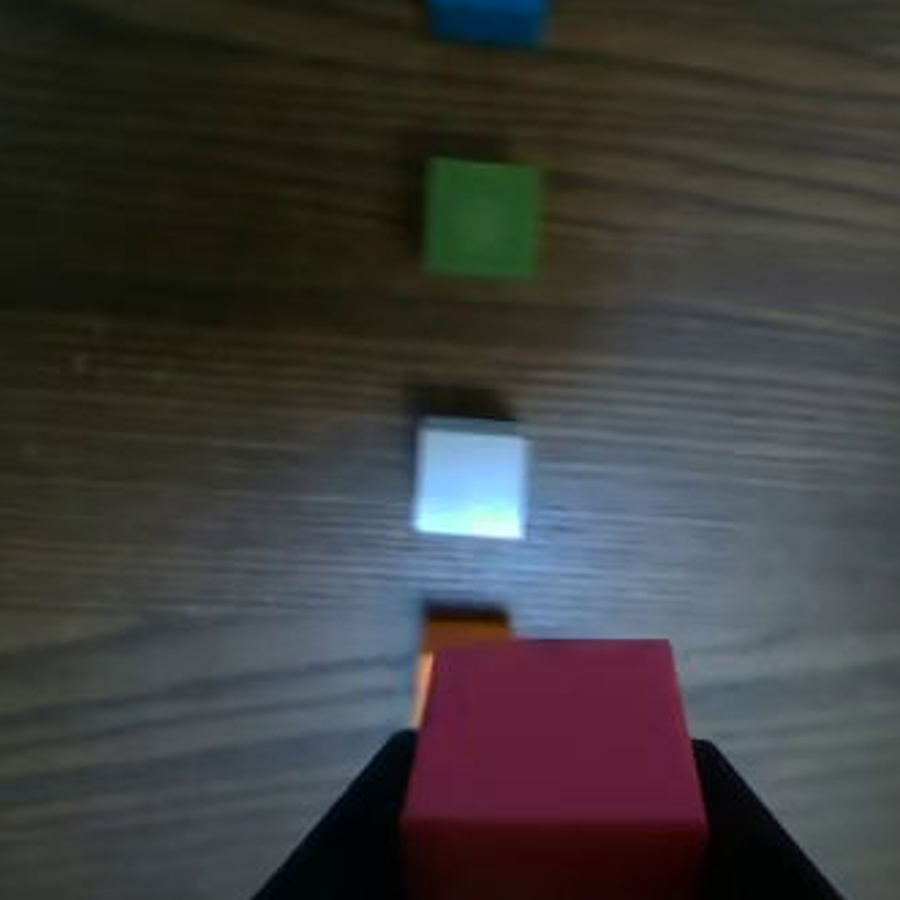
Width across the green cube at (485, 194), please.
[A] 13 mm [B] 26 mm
B
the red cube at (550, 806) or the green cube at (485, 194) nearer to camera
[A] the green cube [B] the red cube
B
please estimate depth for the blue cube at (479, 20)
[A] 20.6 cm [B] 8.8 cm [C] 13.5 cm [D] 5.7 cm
A
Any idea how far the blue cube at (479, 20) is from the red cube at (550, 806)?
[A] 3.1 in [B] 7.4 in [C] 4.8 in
B
